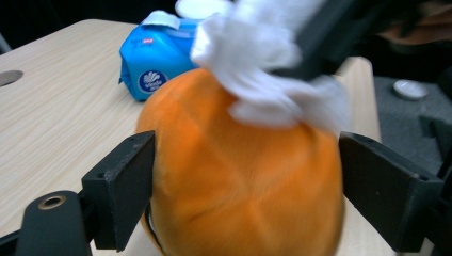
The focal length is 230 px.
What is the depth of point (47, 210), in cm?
5.6
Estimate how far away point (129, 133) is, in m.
0.259
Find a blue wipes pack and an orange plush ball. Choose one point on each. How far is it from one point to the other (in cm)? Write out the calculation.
Blue wipes pack: pixel (155, 50), depth ≈ 26.1 cm
Orange plush ball: pixel (246, 200), depth ≈ 7.4 cm
Gap across the image ≈ 14.1 cm
Depth gap = 26.1 - 7.4 = 18.7 cm
Distance = sqrt(gap across the image^2 + depth gap^2) = sqrt(14.1^2 + 18.7^2) = 23.4 cm
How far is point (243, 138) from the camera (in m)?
0.079
